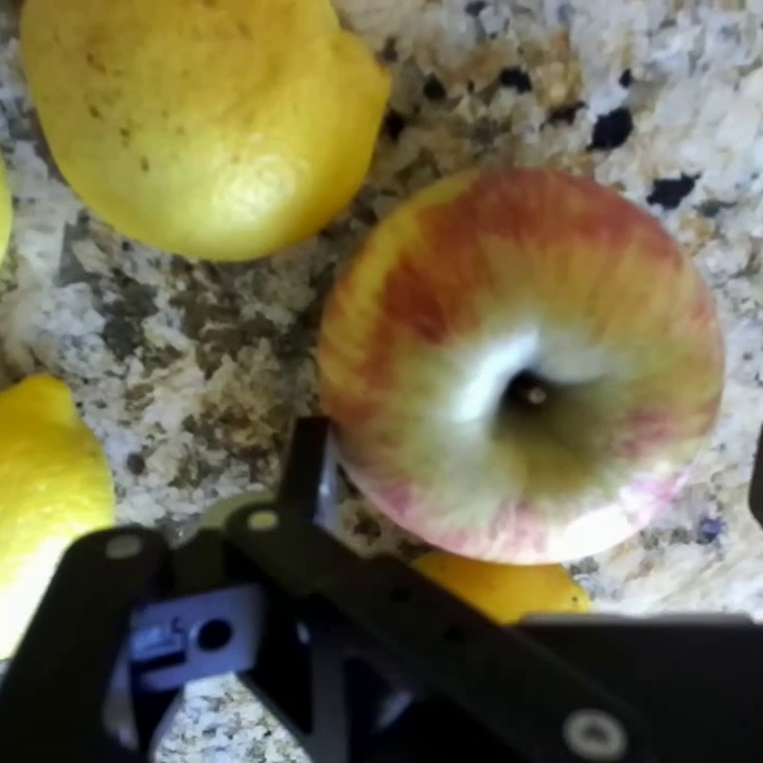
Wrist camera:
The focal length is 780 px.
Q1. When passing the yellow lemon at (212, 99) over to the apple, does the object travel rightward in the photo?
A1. yes

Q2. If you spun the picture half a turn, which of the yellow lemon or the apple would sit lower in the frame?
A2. the yellow lemon

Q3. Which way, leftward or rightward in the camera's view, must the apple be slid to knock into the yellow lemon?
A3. leftward

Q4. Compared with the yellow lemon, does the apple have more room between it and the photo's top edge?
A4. yes

